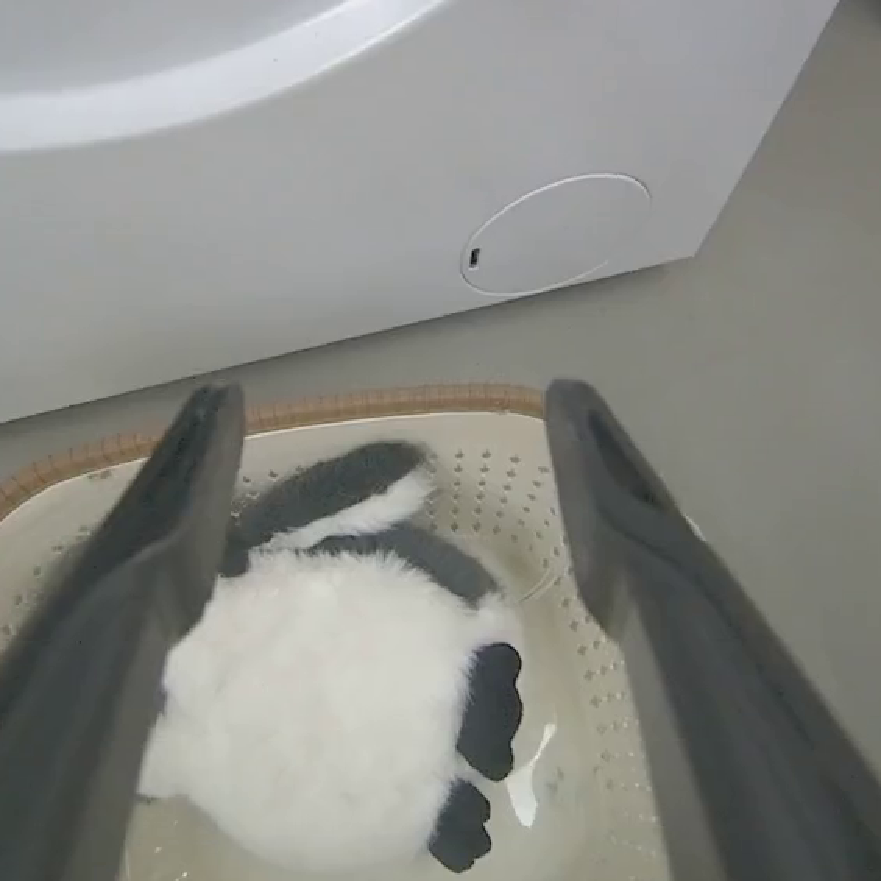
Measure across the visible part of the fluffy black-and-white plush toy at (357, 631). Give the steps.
Real size: about 17.4 cm
Endpoints: (304, 867), (401, 443)
Apparent size = sqrt((401 - 304)^2 + (867 - 443)^2) = 435 px
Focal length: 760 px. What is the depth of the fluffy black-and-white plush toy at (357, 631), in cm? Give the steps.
Depth = focal length * real size / apparent size = 760 * 17.4 / 435 = 30.4 cm
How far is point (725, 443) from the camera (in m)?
0.471
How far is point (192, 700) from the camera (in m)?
0.306
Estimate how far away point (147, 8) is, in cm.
27.1
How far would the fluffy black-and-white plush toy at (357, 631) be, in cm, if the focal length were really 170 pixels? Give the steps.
Depth = focal length * real size / apparent size = 170 * 17.4 / 435 = 6.8 cm
